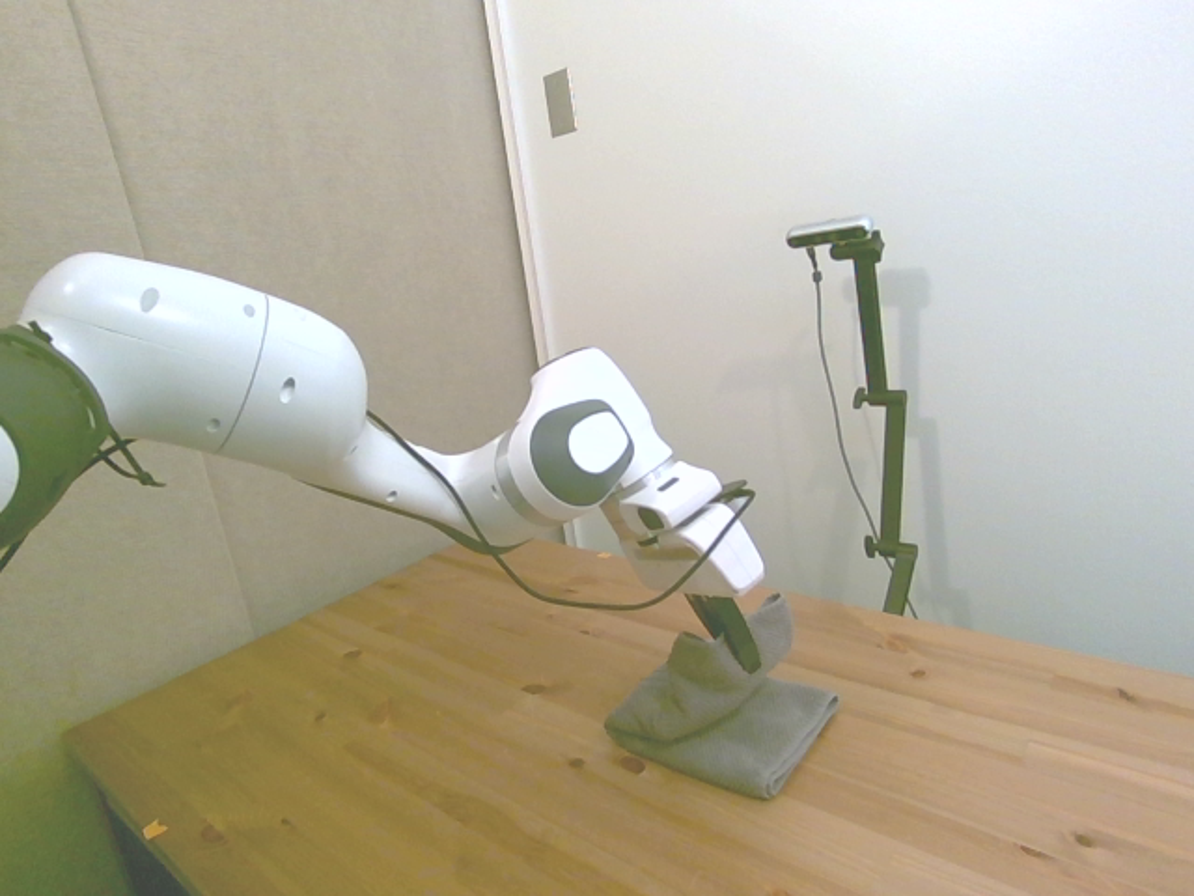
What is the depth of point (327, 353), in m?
0.470
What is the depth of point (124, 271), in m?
0.417
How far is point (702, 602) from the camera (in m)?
0.711
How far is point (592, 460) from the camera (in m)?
0.597
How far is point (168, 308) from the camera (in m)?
0.418
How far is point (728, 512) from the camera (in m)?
0.630
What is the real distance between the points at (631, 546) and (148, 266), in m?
0.496
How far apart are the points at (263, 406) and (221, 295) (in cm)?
7.0
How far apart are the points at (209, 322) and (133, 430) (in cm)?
7.8
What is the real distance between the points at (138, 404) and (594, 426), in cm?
32.0
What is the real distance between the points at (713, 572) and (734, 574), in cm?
2.5
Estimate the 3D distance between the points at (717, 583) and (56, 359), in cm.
49.1
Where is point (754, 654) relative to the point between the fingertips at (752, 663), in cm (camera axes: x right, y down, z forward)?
0.0, -1.1, -0.8
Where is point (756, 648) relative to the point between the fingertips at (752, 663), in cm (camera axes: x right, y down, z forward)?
0.2, -1.6, -0.7
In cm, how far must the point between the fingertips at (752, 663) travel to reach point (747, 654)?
1.9
